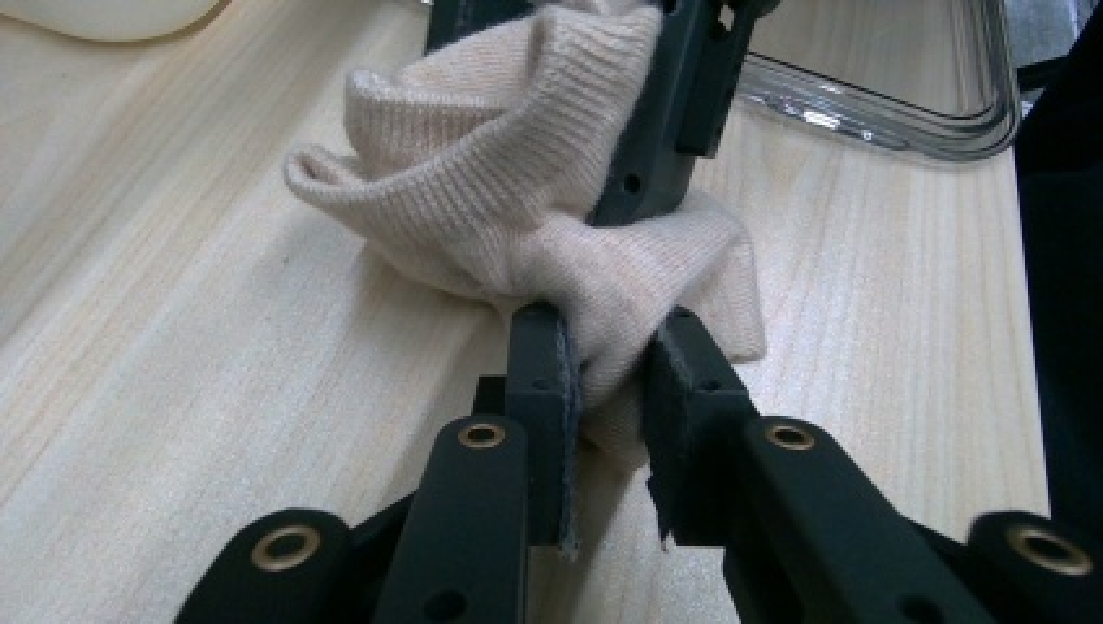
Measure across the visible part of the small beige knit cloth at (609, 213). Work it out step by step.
Real size ~ 7.2 cm
Edges: (425, 59), (763, 343)
Size in pixels = sqrt((763 - 425)**2 + (343 - 59)**2) = 441 px
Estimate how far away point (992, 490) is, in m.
0.121
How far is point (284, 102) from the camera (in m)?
0.137
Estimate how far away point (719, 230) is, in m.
0.093
